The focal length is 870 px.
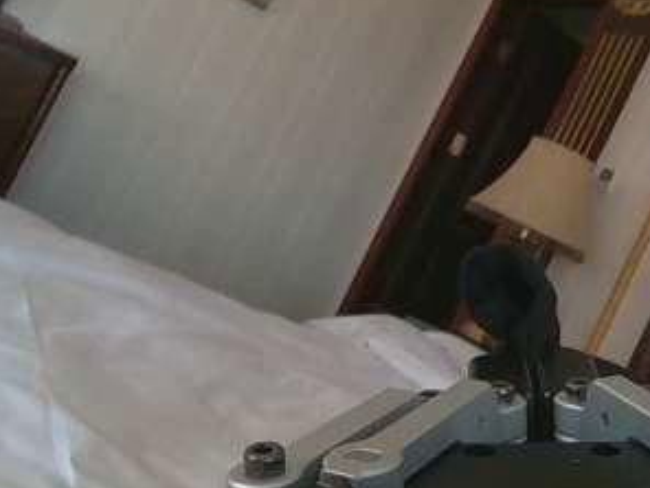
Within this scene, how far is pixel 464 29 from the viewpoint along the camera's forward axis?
4016mm

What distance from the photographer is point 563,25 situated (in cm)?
380.8

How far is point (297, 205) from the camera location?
3.92 m

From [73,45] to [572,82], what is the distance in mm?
1902

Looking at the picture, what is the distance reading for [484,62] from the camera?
394.3 centimetres

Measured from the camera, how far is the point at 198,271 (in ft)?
12.55

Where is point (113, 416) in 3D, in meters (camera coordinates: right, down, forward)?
(-0.188, 0.155, 0.848)

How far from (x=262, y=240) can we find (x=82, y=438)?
3140 millimetres

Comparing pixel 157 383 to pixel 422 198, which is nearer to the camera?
pixel 157 383

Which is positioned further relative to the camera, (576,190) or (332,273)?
(332,273)

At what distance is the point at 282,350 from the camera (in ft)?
4.67

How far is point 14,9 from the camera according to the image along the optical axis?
10.813 feet

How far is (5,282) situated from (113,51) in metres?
2.54

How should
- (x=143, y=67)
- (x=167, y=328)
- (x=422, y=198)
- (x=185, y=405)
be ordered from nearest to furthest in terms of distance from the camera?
(x=185, y=405) → (x=167, y=328) → (x=143, y=67) → (x=422, y=198)

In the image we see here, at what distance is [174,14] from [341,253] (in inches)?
50.92

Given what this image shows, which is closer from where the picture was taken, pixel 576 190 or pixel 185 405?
pixel 185 405

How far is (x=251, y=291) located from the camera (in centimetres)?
394.3

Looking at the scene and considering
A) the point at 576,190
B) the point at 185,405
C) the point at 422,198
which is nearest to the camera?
the point at 185,405

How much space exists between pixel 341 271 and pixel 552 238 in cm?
156.1

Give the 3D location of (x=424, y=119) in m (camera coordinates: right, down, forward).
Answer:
(0.474, -0.587, 4.059)

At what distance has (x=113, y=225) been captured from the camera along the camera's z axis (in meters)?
3.64

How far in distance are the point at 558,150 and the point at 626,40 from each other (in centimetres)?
66.6

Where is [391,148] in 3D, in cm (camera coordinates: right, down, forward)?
(31.6, -44.6, 403.0)
